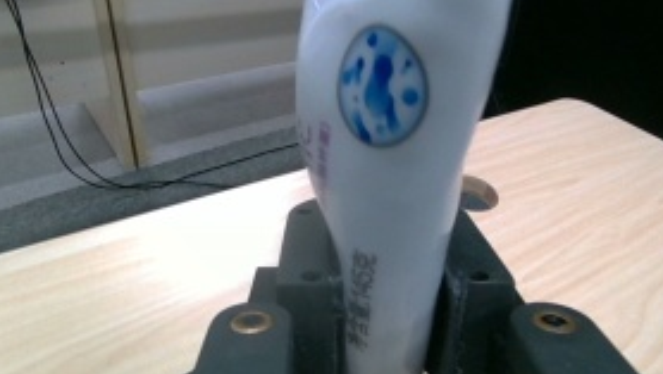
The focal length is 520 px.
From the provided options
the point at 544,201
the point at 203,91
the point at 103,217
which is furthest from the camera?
the point at 203,91

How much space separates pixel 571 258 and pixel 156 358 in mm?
284

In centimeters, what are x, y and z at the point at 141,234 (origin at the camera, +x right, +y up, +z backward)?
(-13.0, -3.3, -35.1)

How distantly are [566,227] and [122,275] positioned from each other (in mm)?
320

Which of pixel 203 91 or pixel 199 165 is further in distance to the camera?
pixel 203 91

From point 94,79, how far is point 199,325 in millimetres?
1204

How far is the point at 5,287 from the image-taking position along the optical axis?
11.91 inches

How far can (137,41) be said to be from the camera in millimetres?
1329

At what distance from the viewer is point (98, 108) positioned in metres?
1.527

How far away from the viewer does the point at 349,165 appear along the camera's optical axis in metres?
0.072

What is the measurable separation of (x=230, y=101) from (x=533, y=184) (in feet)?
5.215

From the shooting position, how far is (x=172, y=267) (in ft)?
1.071

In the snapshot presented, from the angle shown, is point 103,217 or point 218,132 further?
point 218,132

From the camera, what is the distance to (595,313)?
327 mm

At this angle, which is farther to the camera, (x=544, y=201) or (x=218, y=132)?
(x=218, y=132)

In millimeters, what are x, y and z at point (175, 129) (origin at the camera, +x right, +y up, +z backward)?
(-517, 188, -1712)

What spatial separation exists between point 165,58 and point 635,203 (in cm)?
124.7

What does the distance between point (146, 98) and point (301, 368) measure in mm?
1906

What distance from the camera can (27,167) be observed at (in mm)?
1444

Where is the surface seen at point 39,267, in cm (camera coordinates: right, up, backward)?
(-18.3, -5.1, -31.7)

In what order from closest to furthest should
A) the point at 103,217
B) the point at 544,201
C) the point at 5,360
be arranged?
1. the point at 5,360
2. the point at 544,201
3. the point at 103,217

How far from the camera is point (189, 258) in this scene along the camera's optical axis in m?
0.334

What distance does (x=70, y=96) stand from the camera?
1.303 metres
